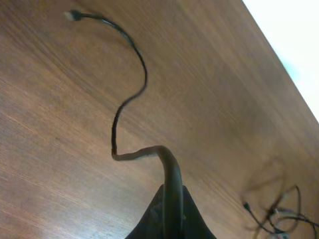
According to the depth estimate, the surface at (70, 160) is 41.3 centimeters from the camera.
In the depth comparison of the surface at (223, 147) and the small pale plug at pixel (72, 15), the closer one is the small pale plug at pixel (72, 15).
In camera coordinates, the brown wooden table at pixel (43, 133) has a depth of 39.0 centimeters.
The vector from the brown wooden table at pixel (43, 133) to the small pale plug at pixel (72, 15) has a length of 21.1 centimeters.
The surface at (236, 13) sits 52.5 centimeters from the camera.
